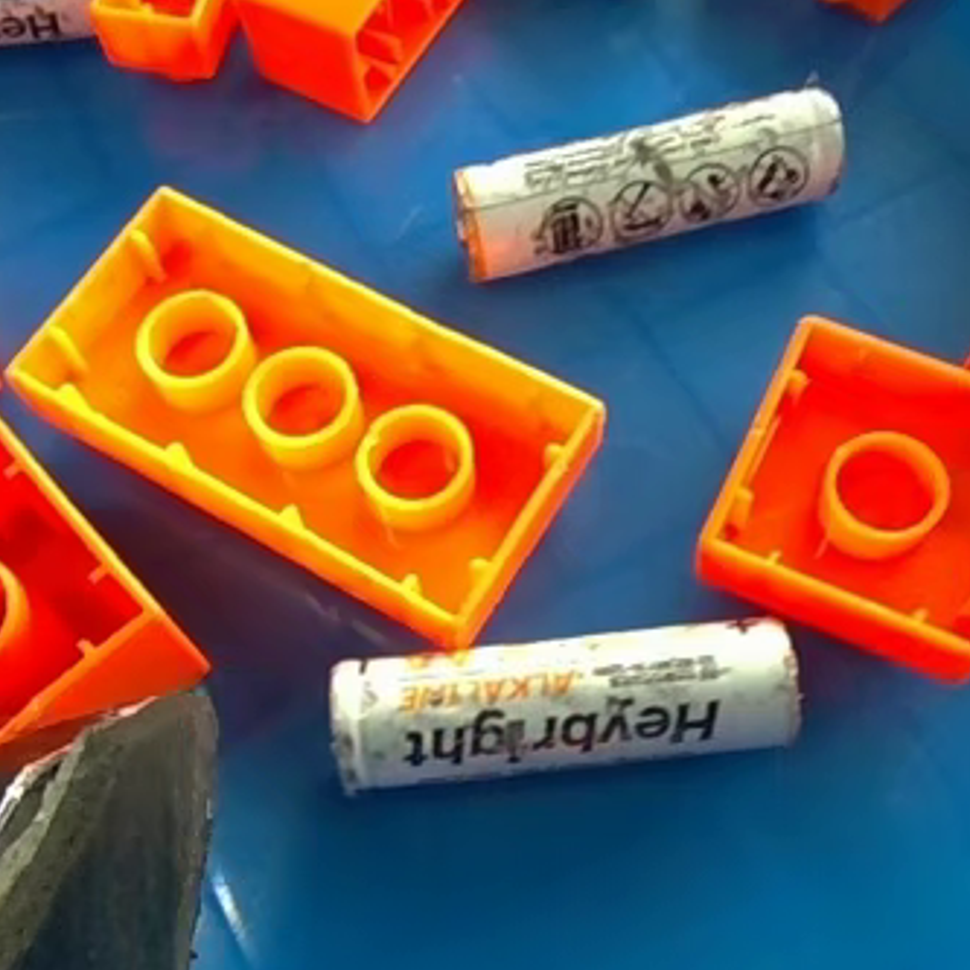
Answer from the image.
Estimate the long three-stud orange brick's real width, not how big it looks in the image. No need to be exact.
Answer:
About 3 cm.
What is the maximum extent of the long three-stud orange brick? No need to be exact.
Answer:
About 6 cm.
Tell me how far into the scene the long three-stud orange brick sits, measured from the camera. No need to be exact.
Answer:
About 13 cm.
